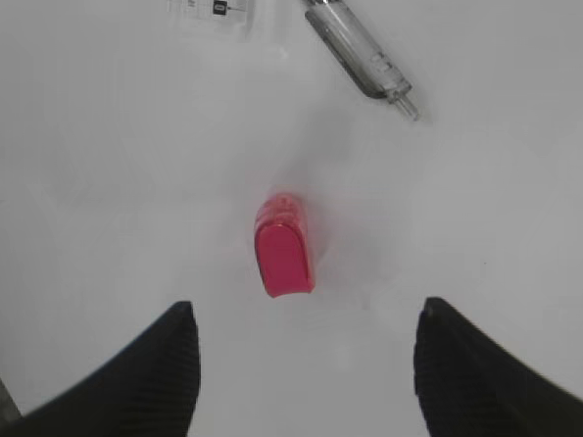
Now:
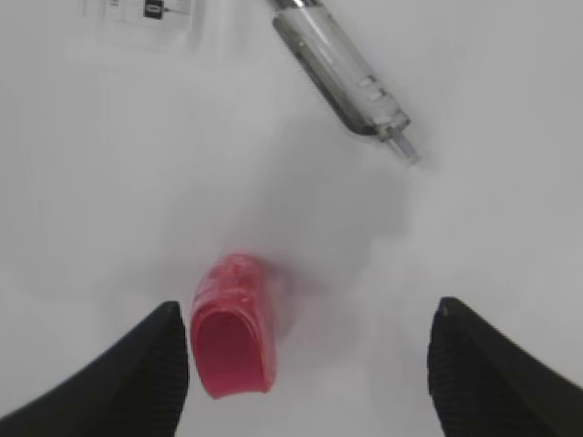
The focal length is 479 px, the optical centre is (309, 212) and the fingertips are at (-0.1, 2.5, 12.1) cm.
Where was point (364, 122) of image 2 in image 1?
[376, 89]
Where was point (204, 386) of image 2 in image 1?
[265, 287]
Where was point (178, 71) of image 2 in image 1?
[237, 54]
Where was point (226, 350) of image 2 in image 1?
[281, 257]
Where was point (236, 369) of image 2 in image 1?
[288, 273]
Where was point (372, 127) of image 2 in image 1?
[383, 92]
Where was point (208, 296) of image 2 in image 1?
[265, 218]
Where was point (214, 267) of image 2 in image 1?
[266, 202]
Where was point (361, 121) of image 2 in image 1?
[374, 88]
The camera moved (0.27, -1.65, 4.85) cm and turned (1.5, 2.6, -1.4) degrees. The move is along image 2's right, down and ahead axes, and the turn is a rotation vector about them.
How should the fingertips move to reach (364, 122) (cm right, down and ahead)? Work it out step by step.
Match in image 1: (376, 89)
Lens distortion: small
Corrected for the turn = (376, 89) rotated by (-1.5, -2.6, 1.4) degrees = (356, 104)
Shift in y = 104 - 122 = -18 px
Pixels from centre = 104 - 212 = -108 px
Depth = (focal length * move down - pixels from centre * move ahead) / shift = (479 * (-1.65) - (-108) * 4.85) / (-18) = (-790.35 - (-523.8)) / (-18) = -266.55 / (-18) = 14.8 cm
Right of the camera = (x - centre x) * depth / focal length = (364 - 309) * 14.8 / 479 = 1.7 cm
Down from the camera = (y - centre y) * depth / focal length = (122 - 212) * 14.8 / 479 = -2.8 cm
From the fingertips = (right, down, depth) - fingertips = (1.7, -2.8, 14.8) - (-0.1, 2.5, 12.1) = (1.8, -5.3, 2.7) cm
Would the fingertips close on that exact spot? no
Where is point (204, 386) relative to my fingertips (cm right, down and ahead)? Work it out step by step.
Match in image 1: (265, 287)
Lens distortion: small
Corrected for the turn = (265, 287) rotated by (-1.5, -2.6, 1.4) degrees = (241, 299)
Shift in y = 299 - 386 = -87 px
Pixels from centre = 299 - 212 = 87 px
Depth = (focal length * move down - pixels from centre * move ahead) / shift = (479 * (-1.65) - 87 * 4.85) / (-87) = (-790.35 - 421.95) / (-87) = -1212.3 / (-87) = 13.9 cm
Right of the camera = (x - centre x) * depth / focal length = (204 - 309) * 13.9 / 479 = -3.0 cm
Down from the camera = (y - centre y) * depth / focal length = (386 - 212) * 13.9 / 479 = 5.0 cm
From the fingertips = (right, down, depth) - fingertips = (-3.0, 5.0, 13.9) - (-0.1, 2.5, 12.1) = (-2.9, 2.5, 1.8) cm
Would the fingertips close on that exact spot? no
